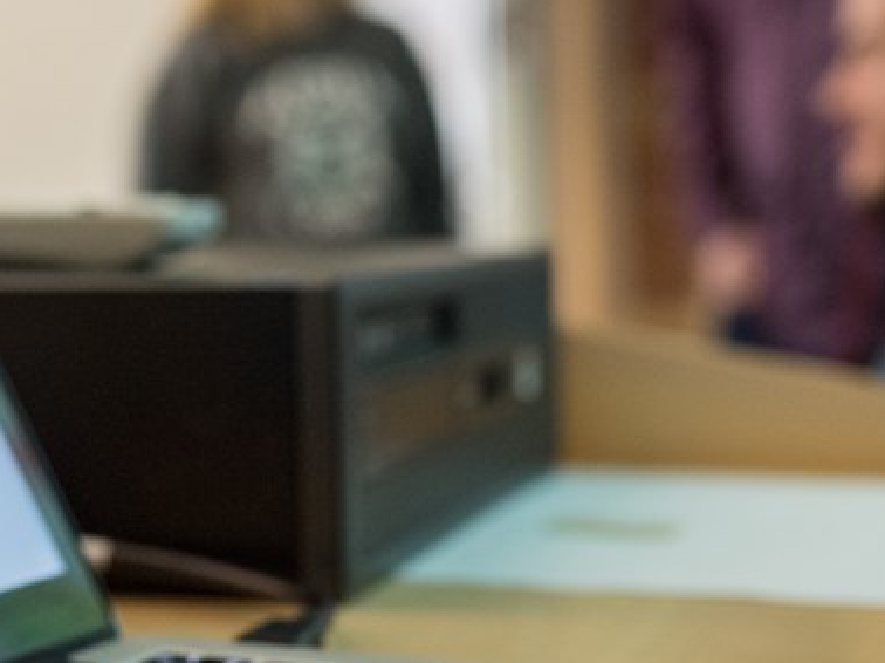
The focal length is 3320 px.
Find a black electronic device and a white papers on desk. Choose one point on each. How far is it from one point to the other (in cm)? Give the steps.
Black electronic device: at (282, 397), depth ~ 109.3 cm
White papers on desk: at (745, 540), depth ~ 117.3 cm
Difference across the image ~ 17.5 cm
Depth difference = 117.3 - 109.3 = 8.0 cm
Distance = sqrt(difference across the image**2 + depth difference**2) = sqrt(17.5**2 + 8.0**2) = 19.2 cm
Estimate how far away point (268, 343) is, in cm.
109.2
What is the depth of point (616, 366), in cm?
138.6
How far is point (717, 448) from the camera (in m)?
1.377
